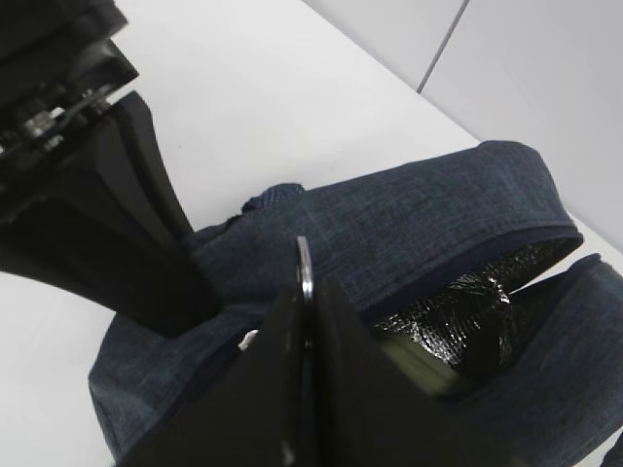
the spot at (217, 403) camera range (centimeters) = 7.0
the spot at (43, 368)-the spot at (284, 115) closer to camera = spot at (43, 368)
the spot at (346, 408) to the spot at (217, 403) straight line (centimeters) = 1.9
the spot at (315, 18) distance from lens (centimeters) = 63.4
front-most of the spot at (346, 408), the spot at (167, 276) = spot at (346, 408)
